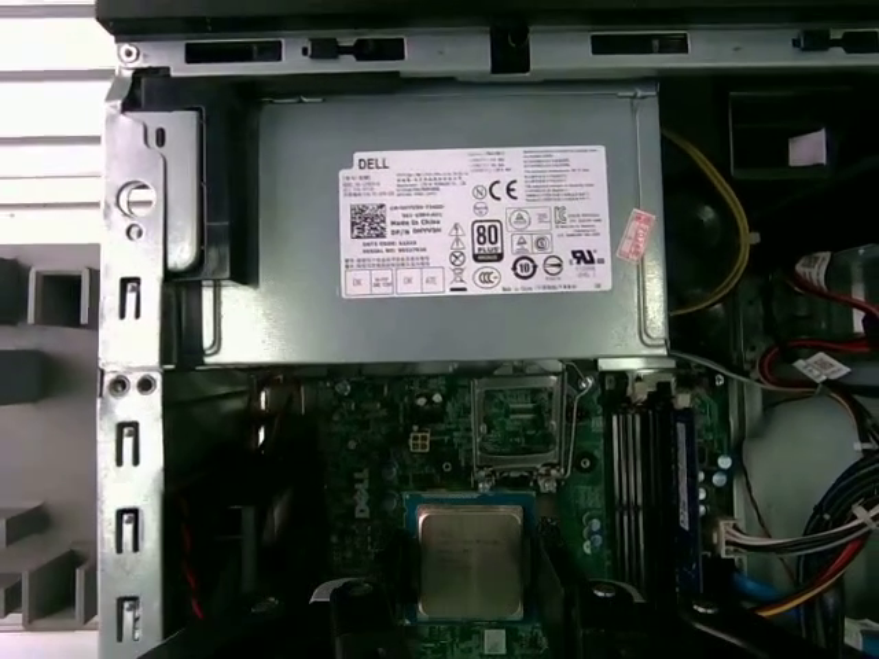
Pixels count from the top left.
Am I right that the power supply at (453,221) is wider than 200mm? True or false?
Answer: False
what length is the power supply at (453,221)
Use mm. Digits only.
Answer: 116
